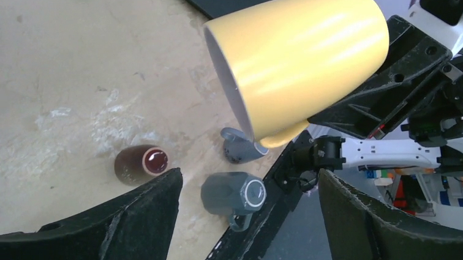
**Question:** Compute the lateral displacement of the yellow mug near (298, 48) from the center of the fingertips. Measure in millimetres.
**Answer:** 27 mm right.

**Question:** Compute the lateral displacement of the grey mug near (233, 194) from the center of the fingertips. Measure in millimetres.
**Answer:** 43 mm left.

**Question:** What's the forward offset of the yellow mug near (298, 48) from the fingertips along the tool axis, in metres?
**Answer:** Around 0.047 m.

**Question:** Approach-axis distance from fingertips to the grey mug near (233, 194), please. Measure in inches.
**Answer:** Around 5.3 in.

